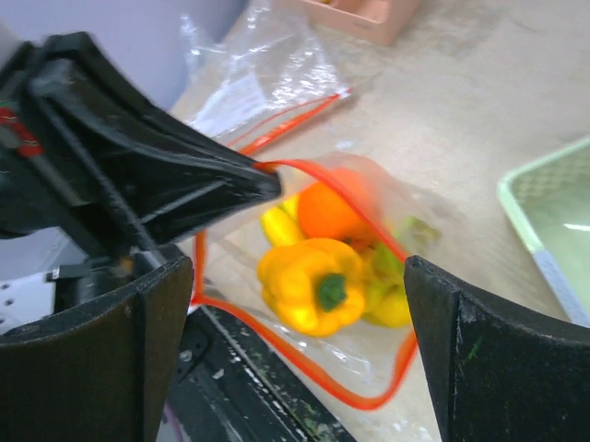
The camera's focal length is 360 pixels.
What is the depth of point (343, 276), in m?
0.259
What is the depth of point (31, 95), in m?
0.131
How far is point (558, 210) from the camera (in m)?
0.338
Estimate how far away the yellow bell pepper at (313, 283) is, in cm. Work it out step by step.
Physical size ~ 6.8 cm
Edge pixels: (304, 241), (325, 335)
Size in the image = sqrt((325 - 304)**2 + (335 - 241)**2) = 96 px
Depth = focal length * physical size / size in the image = 360 * 6.8 / 96 = 25.5 cm
